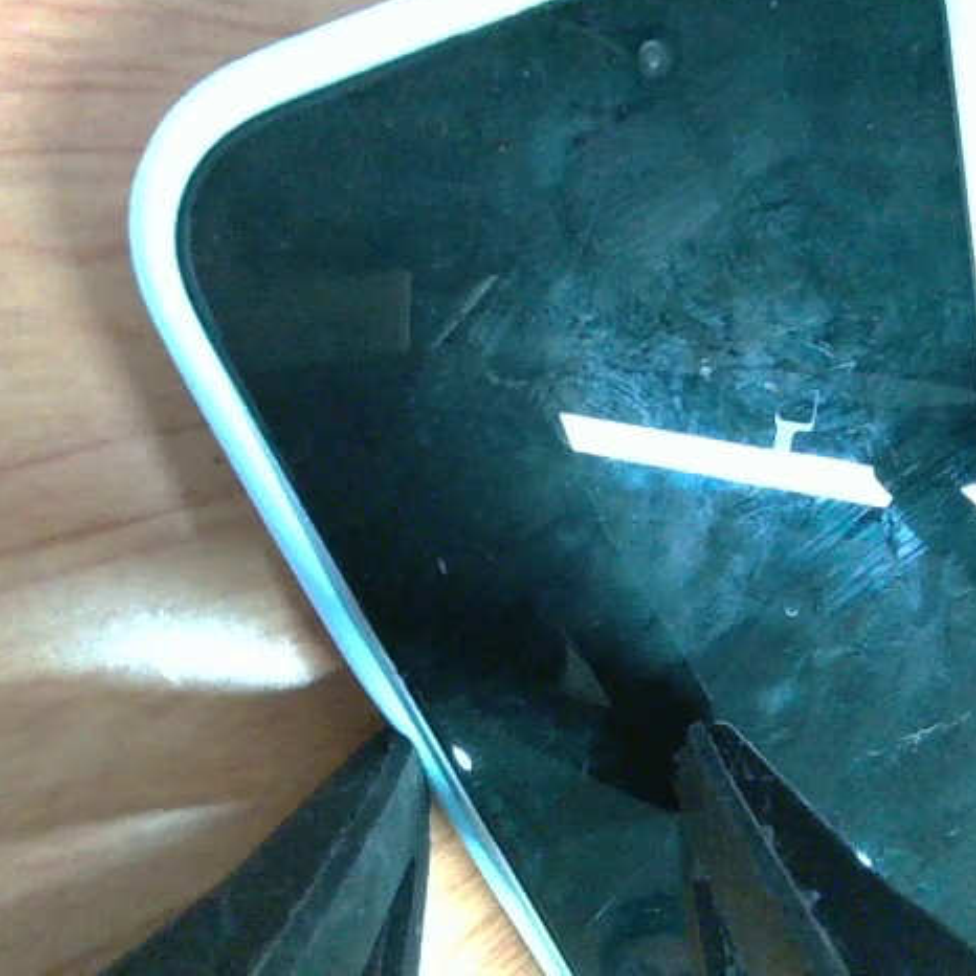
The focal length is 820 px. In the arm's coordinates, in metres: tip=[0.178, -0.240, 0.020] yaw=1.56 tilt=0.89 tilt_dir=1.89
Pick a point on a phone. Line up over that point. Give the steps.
Phone: at (560, 285)
Going straight down, the gripper lands at: (553, 775)
Gap right in the picture ~ -0.008 m
Gap up in the picture ~ 0.055 m
Picture right, in the arm's axes = (cos(yaw), sin(yaw)) = (cos(1.56), sin(1.56)) = (0.011, 1.000)
Picture up, in the arm's axes = (-sin(yaw), cos(yaw)) = (-1.000, 0.011)
Move = gap right * picture right + gap up * picture up = -0.008 * (0.011, 1.000) + 0.055 * (-1.000, 0.011) = (-0.055, -0.007) m
Goal = tip + move = (0.178, -0.240) + (-0.055, -0.007) = (0.123, -0.247) m
Length of the move = sqrt((-0.055)**2 + (-0.007)**2) = 0.055 m
Lined up already (within 0.02 m)? 0.055 >= 0.02, so no
